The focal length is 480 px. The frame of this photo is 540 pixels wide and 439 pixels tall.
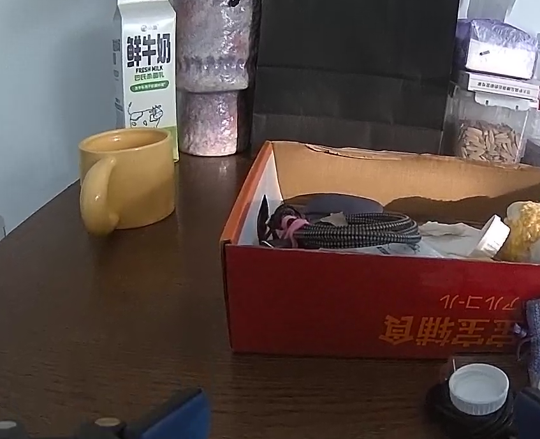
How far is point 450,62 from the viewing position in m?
0.57

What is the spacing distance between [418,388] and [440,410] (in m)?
0.03

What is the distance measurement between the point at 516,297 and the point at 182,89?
0.52m

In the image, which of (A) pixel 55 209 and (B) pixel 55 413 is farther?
(A) pixel 55 209

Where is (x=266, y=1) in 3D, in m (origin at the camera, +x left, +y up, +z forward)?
(0.015, 0.288, 0.587)

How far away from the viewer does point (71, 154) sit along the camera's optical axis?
2.706 ft

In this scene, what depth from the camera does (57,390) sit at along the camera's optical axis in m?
0.25

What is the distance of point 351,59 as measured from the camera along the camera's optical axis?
1.965ft

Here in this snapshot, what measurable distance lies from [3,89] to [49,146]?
158 millimetres

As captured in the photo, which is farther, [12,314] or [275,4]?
[275,4]

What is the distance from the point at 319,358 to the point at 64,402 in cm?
15.3

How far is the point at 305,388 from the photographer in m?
0.25

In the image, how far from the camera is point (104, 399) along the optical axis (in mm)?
242

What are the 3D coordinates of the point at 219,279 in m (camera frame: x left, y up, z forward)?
(0.039, -0.045, 0.360)

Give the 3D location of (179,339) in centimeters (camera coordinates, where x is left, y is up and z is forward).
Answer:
(5.9, -7.4, 29.3)

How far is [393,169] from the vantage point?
0.45 m

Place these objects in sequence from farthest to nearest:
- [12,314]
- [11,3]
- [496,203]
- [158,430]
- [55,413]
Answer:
[11,3], [496,203], [12,314], [55,413], [158,430]

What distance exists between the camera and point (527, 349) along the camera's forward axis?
0.25m

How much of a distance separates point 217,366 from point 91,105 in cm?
65.9

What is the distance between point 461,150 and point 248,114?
305mm

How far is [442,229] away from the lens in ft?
1.34

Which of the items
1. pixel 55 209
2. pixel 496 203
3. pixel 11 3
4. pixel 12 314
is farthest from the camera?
pixel 11 3
